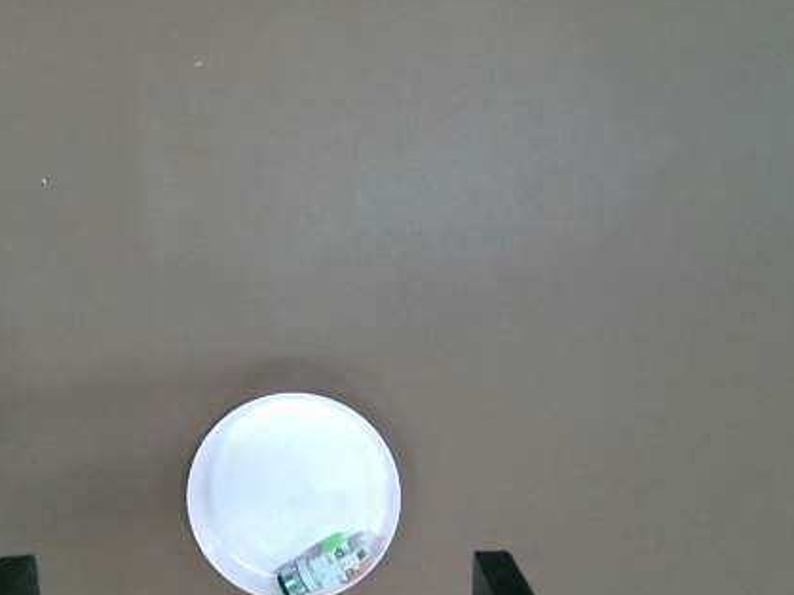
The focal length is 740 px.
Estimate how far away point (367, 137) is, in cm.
63.6
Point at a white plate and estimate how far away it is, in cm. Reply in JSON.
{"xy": [282, 478], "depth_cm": 64.4}
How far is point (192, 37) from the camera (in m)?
0.63
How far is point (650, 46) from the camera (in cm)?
63.1
